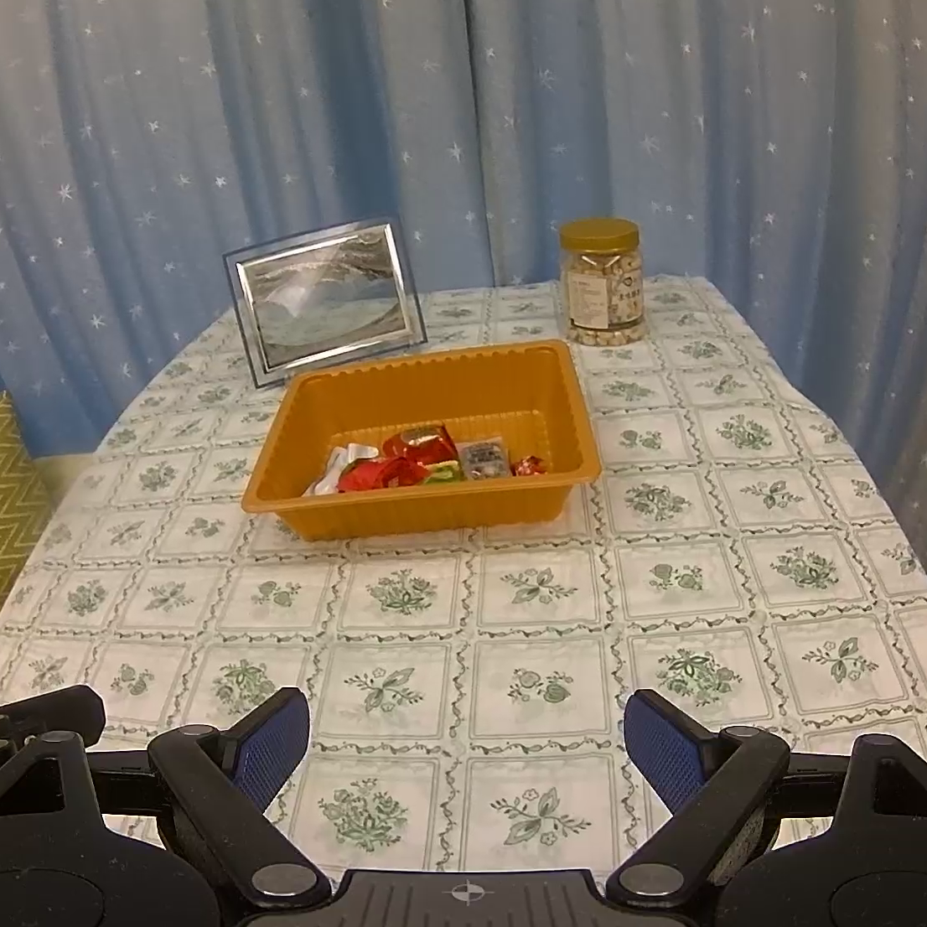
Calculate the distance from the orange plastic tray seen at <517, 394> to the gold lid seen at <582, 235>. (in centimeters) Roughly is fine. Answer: approx. 22 centimeters
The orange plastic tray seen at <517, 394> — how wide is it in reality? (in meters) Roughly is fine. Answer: approx. 0.27 meters
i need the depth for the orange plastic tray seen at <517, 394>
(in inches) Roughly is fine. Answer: approx. 23 inches
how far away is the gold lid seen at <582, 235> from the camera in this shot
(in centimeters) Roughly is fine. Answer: approx. 63 centimeters
